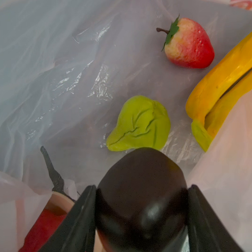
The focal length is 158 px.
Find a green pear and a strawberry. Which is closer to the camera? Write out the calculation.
Green pear: at (140, 125), depth ≈ 18.4 cm
Strawberry: at (188, 45), depth ≈ 21.1 cm
Comparison: 18.4 < 21.1
Closer: green pear
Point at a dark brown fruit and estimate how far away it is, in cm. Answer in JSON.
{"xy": [142, 190], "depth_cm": 8.2}
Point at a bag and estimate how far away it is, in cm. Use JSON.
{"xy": [35, 67], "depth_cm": 26.1}
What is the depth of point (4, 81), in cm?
26.1
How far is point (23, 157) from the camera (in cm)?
23.9
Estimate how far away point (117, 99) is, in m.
0.244
